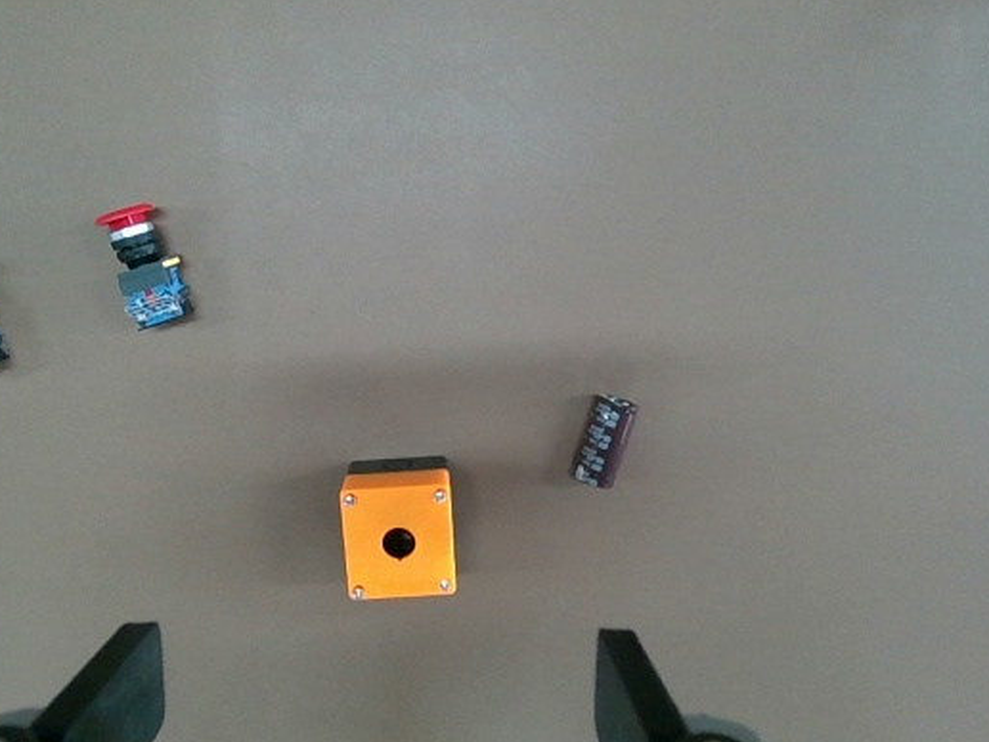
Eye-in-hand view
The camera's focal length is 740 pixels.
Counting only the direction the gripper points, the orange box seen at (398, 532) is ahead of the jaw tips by 326 mm.
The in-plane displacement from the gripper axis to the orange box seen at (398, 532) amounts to 11 mm left and 82 mm down.
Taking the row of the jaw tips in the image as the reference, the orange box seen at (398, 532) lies above it.
